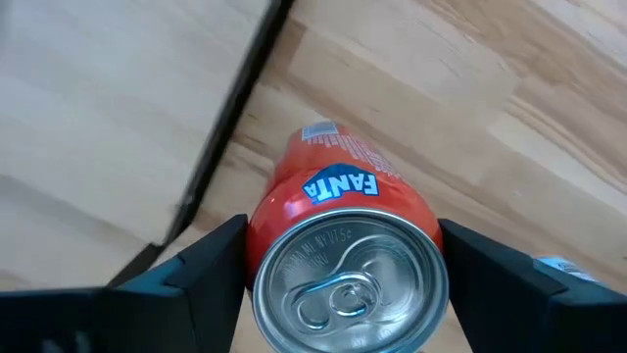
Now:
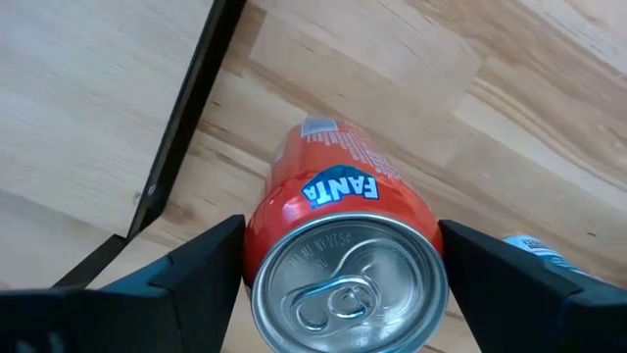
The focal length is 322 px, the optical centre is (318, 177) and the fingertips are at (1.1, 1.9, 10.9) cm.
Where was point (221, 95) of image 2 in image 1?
[259, 108]
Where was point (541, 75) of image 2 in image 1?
[580, 94]
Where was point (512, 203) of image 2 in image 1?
[545, 223]
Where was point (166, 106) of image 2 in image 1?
[206, 118]
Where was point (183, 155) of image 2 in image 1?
[216, 165]
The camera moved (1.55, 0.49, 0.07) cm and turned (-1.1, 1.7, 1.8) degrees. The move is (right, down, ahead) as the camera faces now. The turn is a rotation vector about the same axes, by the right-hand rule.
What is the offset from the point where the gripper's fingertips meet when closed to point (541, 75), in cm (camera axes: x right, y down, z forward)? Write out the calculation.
Match in image 1: (580, 94)
Lens distortion: small
Corrected for the turn = (580, 94) rotated by (1.1, -1.7, -1.8) degrees = (563, 81)
Shift in x = 563 - 541 = 22 px
Pixels from centre = 563 - 318 = 245 px
Depth = (focal length × move right - pixels from centre × move ahead) / shift = (322 × 1.55 - 245 × 0.07) / 22 = (499.1 - 17.15) / 22 = 481.95 / 22 = 21.9 cm
Right of the camera ≈ 15.3 cm
Down from the camera ≈ -7.1 cm
Offset = (right, down, depth) - fingertips = (15.3, -7.1, 21.9) - (1.1, 1.9, 10.9) = (14.2, -9.0, 11.0) cm
Between the fingers? no
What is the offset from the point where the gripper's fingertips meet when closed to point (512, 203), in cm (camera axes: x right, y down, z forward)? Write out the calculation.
Match in image 1: (545, 223)
Lens distortion: small
Corrected for the turn = (545, 223) rotated by (1.1, -1.7, -1.8) degrees = (532, 209)
Shift in x = 532 - 512 = 20 px
Pixels from centre = 532 - 318 = 214 px
Depth = (focal length × move right - pixels from centre × move ahead) / shift = (322 × 1.55 - 214 × 0.07) / 20 = (499.1 - 14.98) / 20 = 484.12 / 20 = 24.2 cm
Right of the camera = (x - centre x) × depth / focal length = (512 - 318) × 24.2 / 322 = 14.6 cm
Down from the camera = (y - centre y) × depth / focal length = (203 - 177) × 24.2 / 322 = 2.0 cm
Offset = (right, down, depth) - fingertips = (14.6, 2.0, 24.2) - (1.1, 1.9, 10.9) = (13.5, 0.1, 13.3) cm
Between the fingers? no
